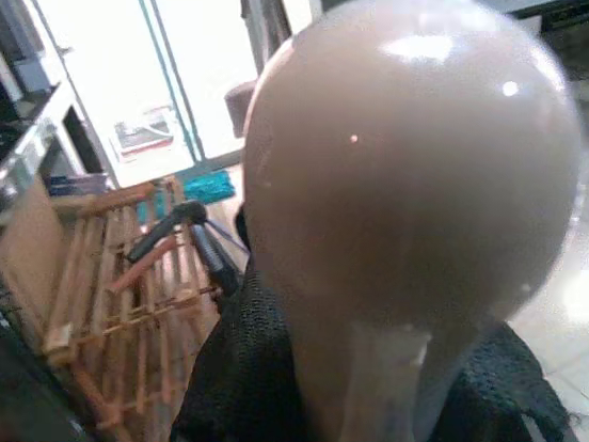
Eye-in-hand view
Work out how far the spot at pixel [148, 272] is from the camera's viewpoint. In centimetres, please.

83.6cm.

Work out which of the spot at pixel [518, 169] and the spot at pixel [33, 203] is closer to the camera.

The spot at pixel [518, 169].

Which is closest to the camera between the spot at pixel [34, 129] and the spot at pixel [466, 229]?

The spot at pixel [466, 229].

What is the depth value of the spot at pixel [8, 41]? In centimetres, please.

129.9cm.

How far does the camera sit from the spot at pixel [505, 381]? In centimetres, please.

6.0cm.

